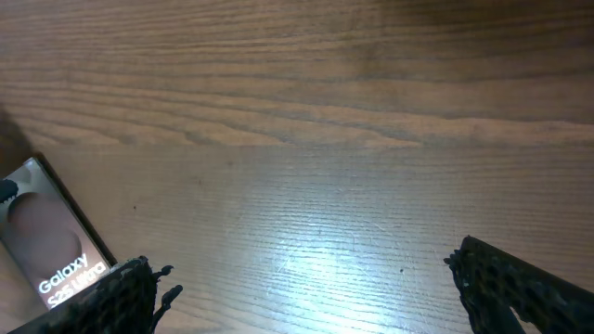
For the phone, what's the left/right correction for the gripper? -> 273 millimeters to the left
